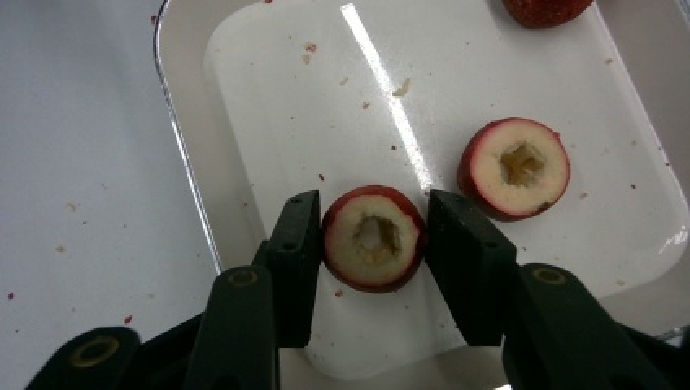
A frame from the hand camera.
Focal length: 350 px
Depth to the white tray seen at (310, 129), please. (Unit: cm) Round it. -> 12
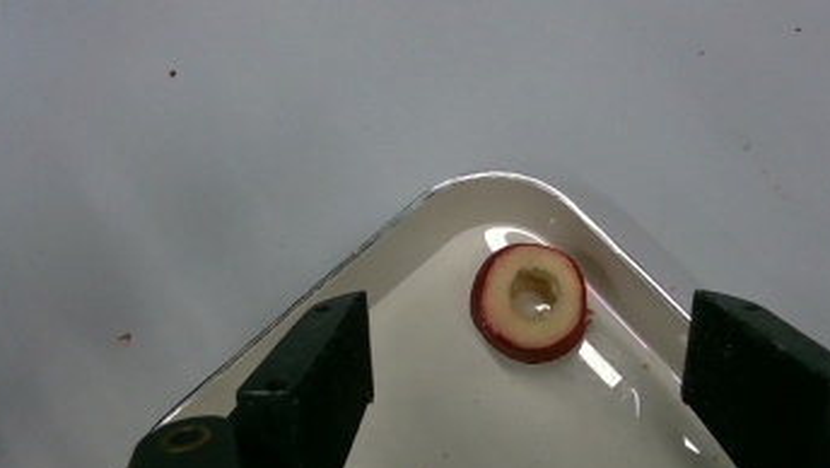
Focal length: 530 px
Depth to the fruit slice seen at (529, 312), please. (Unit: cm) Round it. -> 13
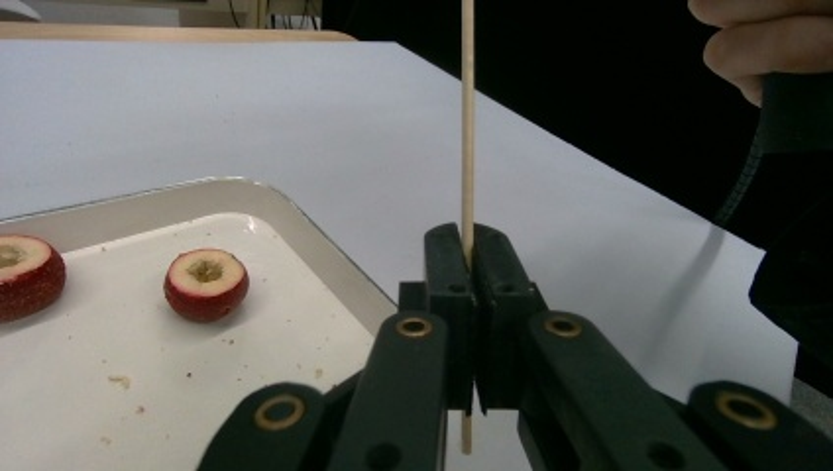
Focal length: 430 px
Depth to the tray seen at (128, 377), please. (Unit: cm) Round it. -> 14
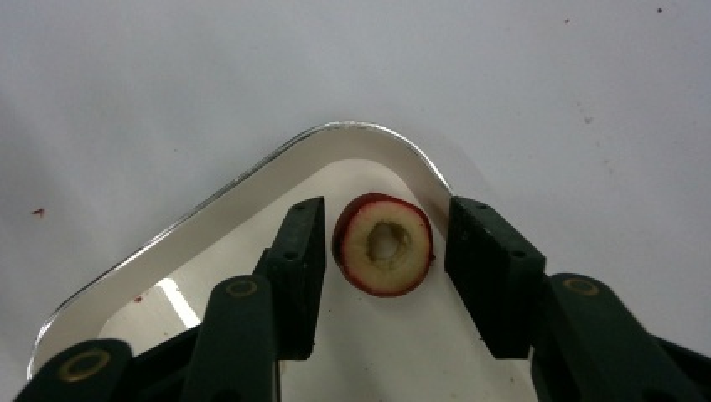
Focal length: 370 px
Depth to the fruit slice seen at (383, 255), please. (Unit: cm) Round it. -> 11
